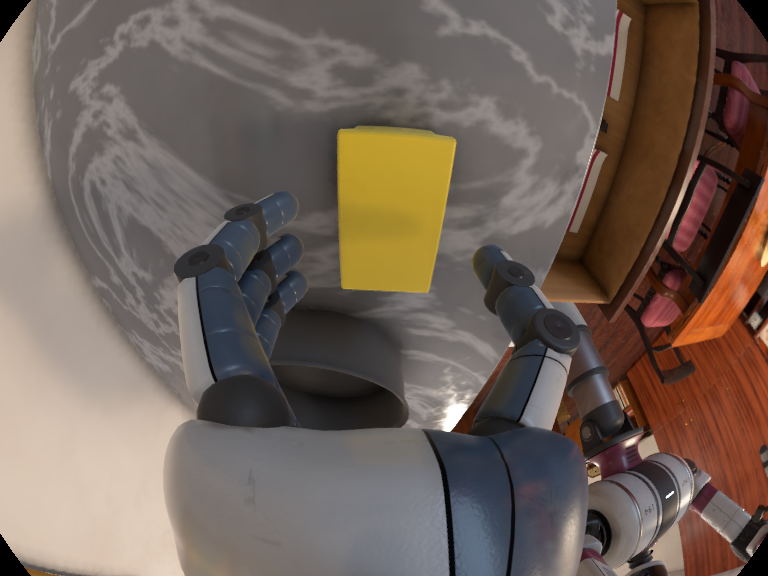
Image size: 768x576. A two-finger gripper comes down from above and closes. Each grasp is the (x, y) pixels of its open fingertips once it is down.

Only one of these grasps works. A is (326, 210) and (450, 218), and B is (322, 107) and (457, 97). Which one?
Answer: A

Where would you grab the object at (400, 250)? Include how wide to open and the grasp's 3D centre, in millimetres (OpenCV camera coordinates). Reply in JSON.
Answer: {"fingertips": [[328, 200], [450, 207]], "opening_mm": 84, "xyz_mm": [4, -58, 180]}

